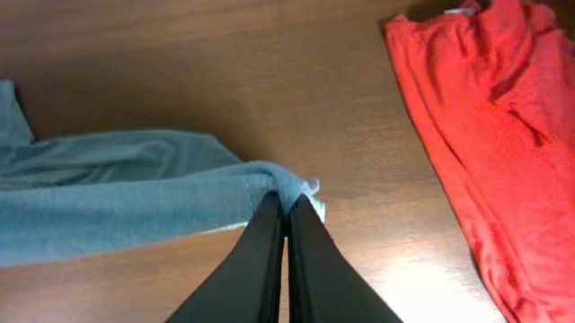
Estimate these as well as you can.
depth of the spot at pixel (115,298)
A: 72.4 centimeters
B: 39.6 centimeters
B

From the camera's point of view, is the spot at pixel (298,47) or the spot at pixel (436,42) farther away?
A: the spot at pixel (436,42)
B: the spot at pixel (298,47)
B

depth from camera for the spot at pixel (192,103)
A: 13.3 centimeters
B: 24.5 centimeters
C: 45.0 centimeters
C

Tell me the distance between the camera and the spot at pixel (504,225).
A: 38.7 centimeters
B: 11.6 centimeters
C: 6.3 centimeters
D: 21.2 centimeters
A

Need depth of the spot at pixel (548,123) from the camera.
A: 9.5 centimeters
B: 19.0 centimeters
C: 37.8 centimeters
D: 75.3 centimeters
C

How far is it from the spot at pixel (504,225) over to the spot at pixel (436,42)?
A: 26.2 centimeters
B: 12.1 centimeters
A

